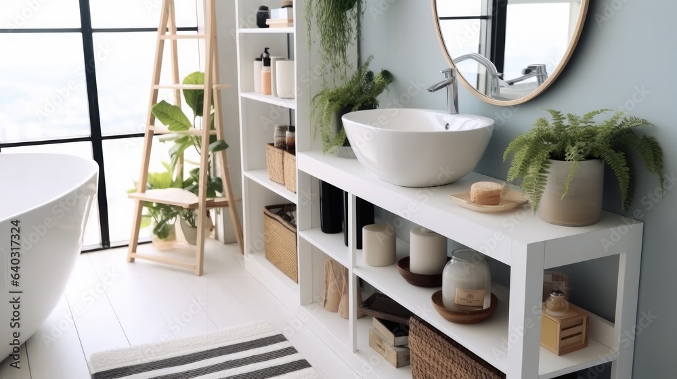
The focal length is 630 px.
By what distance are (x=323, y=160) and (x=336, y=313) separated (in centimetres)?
77

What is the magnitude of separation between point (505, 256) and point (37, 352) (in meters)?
2.12

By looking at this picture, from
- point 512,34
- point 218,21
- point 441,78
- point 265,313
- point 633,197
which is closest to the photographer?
point 633,197

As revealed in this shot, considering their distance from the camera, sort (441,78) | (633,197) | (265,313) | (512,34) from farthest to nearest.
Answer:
(265,313)
(441,78)
(512,34)
(633,197)

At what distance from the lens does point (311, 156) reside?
2.71 metres

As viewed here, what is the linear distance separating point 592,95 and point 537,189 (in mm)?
391

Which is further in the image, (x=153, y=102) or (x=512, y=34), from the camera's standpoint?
(x=153, y=102)

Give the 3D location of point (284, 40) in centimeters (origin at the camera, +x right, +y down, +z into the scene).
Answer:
(-31, -84, 355)

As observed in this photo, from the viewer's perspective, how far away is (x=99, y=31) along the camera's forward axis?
3891 millimetres

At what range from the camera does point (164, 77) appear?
4.16m

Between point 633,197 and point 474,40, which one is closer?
point 633,197

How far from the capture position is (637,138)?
1631mm

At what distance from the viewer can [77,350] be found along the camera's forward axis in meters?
2.77

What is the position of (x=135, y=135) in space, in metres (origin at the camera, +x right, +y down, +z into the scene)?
(-1.31, -0.35, 4.09)

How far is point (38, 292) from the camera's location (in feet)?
8.44

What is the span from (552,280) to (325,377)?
1.05 meters

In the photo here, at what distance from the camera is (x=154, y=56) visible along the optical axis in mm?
3945

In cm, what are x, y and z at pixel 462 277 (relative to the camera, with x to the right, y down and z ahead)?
(39, 28, 200)

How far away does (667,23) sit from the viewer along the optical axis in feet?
5.17

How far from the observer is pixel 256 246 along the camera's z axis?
3.67m

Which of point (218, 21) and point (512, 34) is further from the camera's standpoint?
point (218, 21)

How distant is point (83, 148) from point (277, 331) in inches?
76.3

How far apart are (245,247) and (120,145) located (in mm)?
1159
